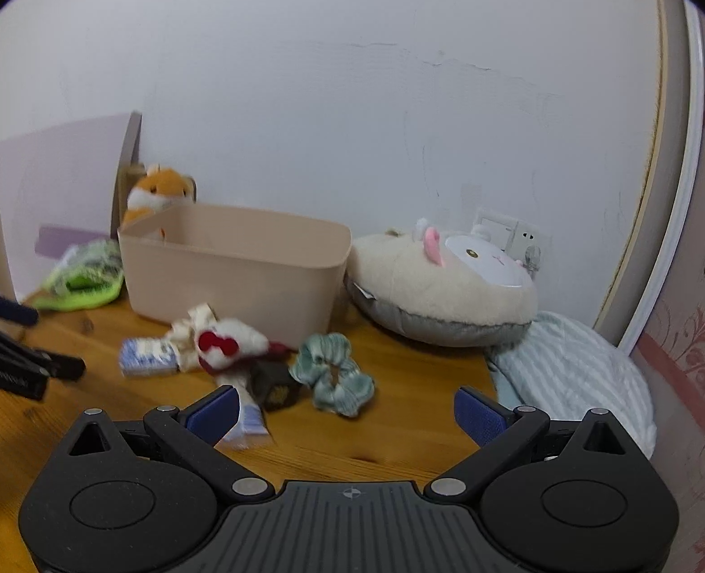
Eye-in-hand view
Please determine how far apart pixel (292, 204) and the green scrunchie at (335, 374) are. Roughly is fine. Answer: About 46cm.
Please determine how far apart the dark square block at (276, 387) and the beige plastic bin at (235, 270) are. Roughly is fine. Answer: About 13cm.
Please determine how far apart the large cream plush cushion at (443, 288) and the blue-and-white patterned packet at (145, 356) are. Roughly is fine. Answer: About 35cm.
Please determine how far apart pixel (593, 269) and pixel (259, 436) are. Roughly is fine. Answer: About 77cm.
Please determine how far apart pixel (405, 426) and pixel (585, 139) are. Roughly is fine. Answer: About 67cm.
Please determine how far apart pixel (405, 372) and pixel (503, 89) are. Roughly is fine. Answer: About 56cm.
